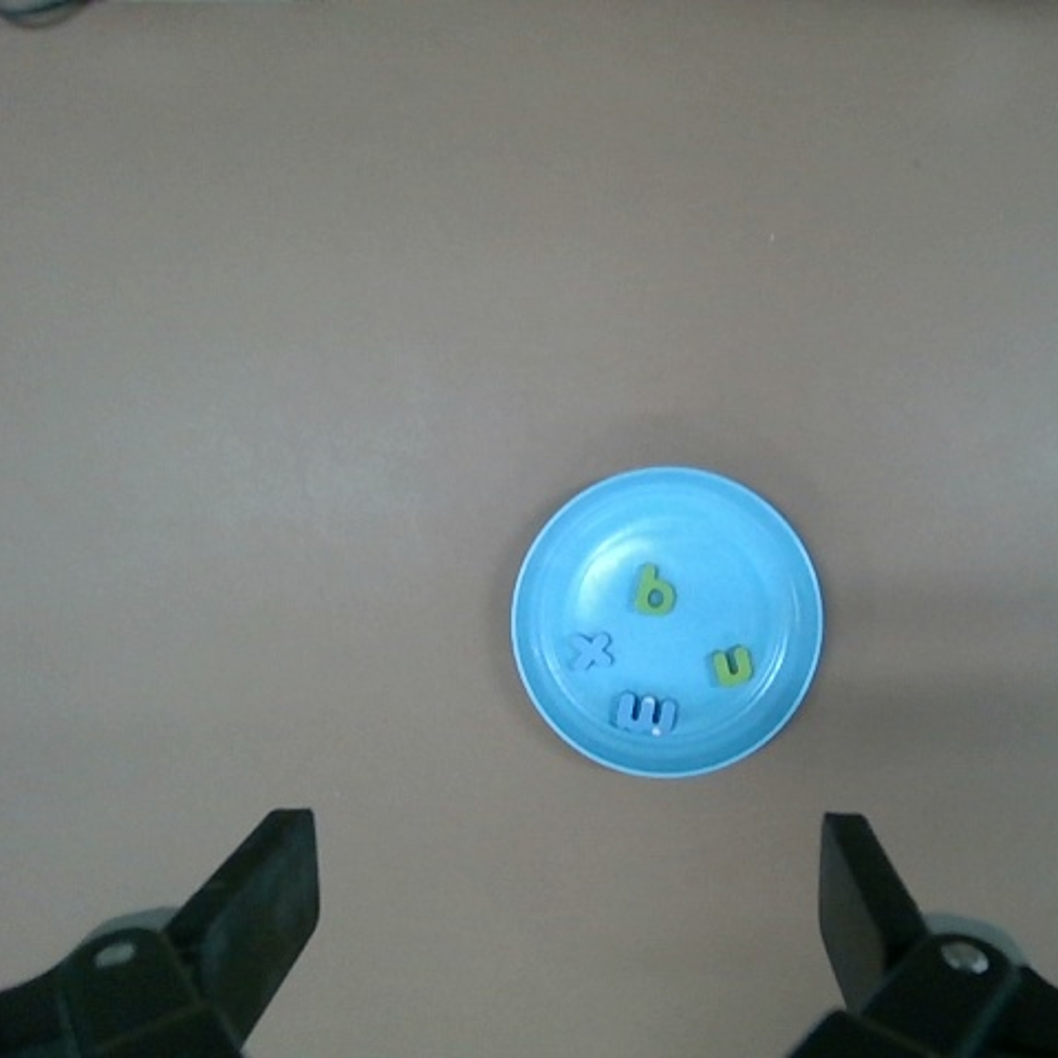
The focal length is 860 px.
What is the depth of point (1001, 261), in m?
0.574
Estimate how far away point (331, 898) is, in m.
0.572
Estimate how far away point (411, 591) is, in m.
0.570
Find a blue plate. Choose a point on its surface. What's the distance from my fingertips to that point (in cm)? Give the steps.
Where the fingertips would meet: at (568, 861), depth ≈ 16.4 cm
Blue plate: at (666, 600), depth ≈ 56.5 cm
Ahead = object depth − fingertip depth = 56.5 − 16.4 = 40.1 cm
Right of the fingertips ≈ 4.0 cm
Down from the fingertips ≈ -2.1 cm
Total distance = √(ahead² + right² + down²) = √(40.1² + 4.0² + (-2.1)²) = 40.4 cm
